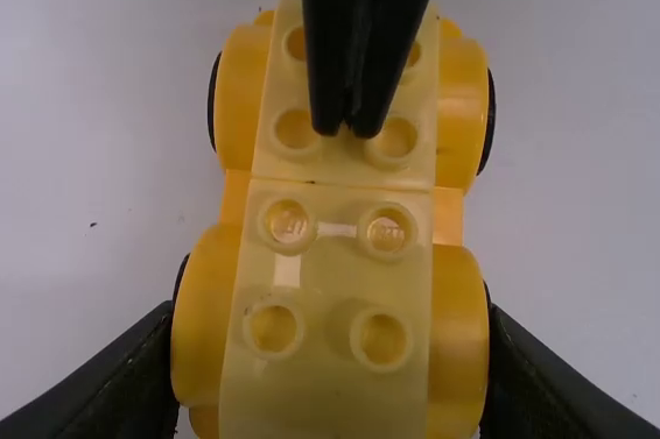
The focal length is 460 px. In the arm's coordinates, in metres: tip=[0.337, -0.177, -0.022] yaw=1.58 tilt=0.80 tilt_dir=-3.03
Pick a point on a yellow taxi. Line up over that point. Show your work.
Yellow taxi: at (332, 277)
Where the gripper would land: (322, 328)
Error right in the image ~ 0.005 m
Error up in the image ~ 0.008 m
Image right, in the arm's axes = (cos(yaw), sin(yaw)) = (cos(1.58), sin(1.58)) = (-0.009, 1.000)
Image up, in the arm's axes = (-sin(yaw), cos(yaw)) = (-1.000, -0.009)
Move = error right * image right + error up * image up = 0.005 * (-0.009, 1.000) + 0.008 * (-1.000, -0.009) = (-0.008, 0.005) m
Goal = tip + move = (0.337, -0.177) + (-0.008, 0.005) = (0.329, -0.172) m
Distance to move = sqrt((-0.008)**2 + 0.005**2) = 0.009 m
Already lined up (within 0.02 m)? 0.009 < 0.02, so yes
